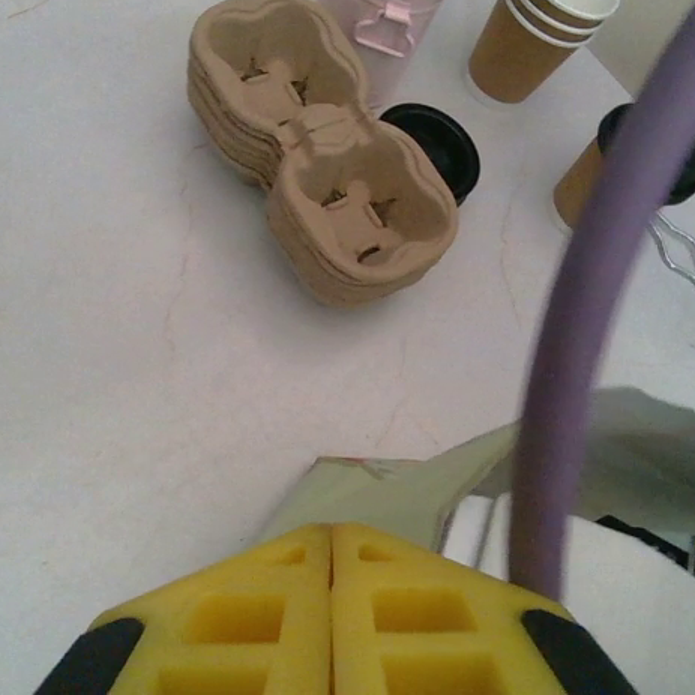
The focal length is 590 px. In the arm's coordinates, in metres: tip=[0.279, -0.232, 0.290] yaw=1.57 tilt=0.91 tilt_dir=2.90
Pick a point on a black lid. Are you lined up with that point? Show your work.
Black lid: pixel (443, 138)
Spot straight below the gripper: (193, 590)
Offset right in the picture ≈ 0.166 m
Offset up in the picture ≈ 0.330 m
Picture right, in the arm's axes = (cos(yaw), sin(yaw)) = (cos(1.57), sin(1.57)) = (0.001, 1.000)
Picture up, in the arm's axes = (-sin(yaw), cos(yaw)) = (-1.000, 0.001)
Move = offset right × picture right + offset up × picture up = 0.166 × (0.001, 1.000) + 0.330 × (-1.000, 0.001) = (-0.330, 0.166) m
New position = tip + move = (0.279, -0.232) + (-0.330, 0.166) = (-0.051, -0.066) m
Distance to move = √((-0.330)² + 0.166²) = 0.369 m
Lined up (within 0.02 m)? 0.369 ≥ 0.02, so no
